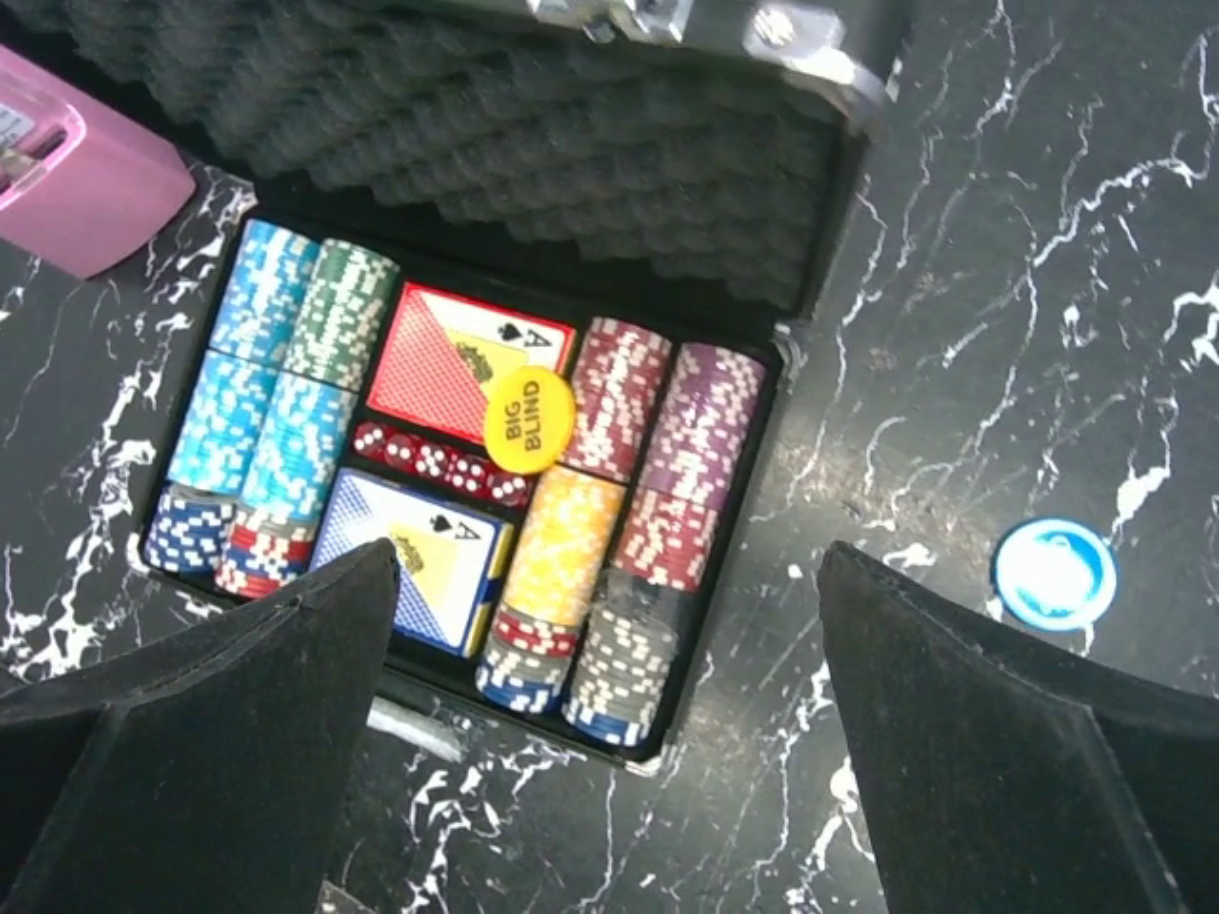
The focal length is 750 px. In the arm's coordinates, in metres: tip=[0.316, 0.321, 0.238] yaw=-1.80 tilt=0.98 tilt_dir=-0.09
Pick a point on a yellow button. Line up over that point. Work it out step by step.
Yellow button: at (530, 408)
Spot straight below the gripper: (686, 551)
Error right in the image ≈ -0.071 m
Error up in the image ≈ 0.065 m
Image right, in the arm's axes = (cos(yaw), sin(yaw)) = (cos(-1.80), sin(-1.80)) = (-0.227, -0.974)
Image up, in the arm's axes = (-sin(yaw), cos(yaw)) = (0.974, -0.227)
Move = error right · image right + error up · image up = -0.071 · (-0.227, -0.974) + 0.065 · (0.974, -0.227) = (0.079, 0.054) m
Target = tip + move = (0.316, 0.321) + (0.079, 0.054) = (0.395, 0.375) m
Distance to move = √(0.079² + 0.054²) = 0.096 m
Lined up to begin with (within 0.02 m)? 0.096 ≥ 0.02, so no
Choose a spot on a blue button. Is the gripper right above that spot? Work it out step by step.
Blue button: at (1056, 572)
Spot straight below the gripper: (686, 551)
Error right in the image ≈ 0.161 m
Error up in the image ≈ -0.009 m
Image right, in the arm's axes = (cos(yaw), sin(yaw)) = (cos(-1.80), sin(-1.80)) = (-0.227, -0.974)
Image up, in the arm's axes = (-sin(yaw), cos(yaw)) = (0.974, -0.227)
Move = error right · image right + error up · image up = 0.161 · (-0.227, -0.974) + (-0.009) · (0.974, -0.227) = (-0.045, -0.155) m
Target = tip + move = (0.316, 0.321) + (-0.045, -0.155) = (0.271, 0.166) m
Distance to move = √((-0.045)² + (-0.155)²) = 0.161 m
Lined up (within 0.02 m)? 0.161 ≥ 0.02, so no
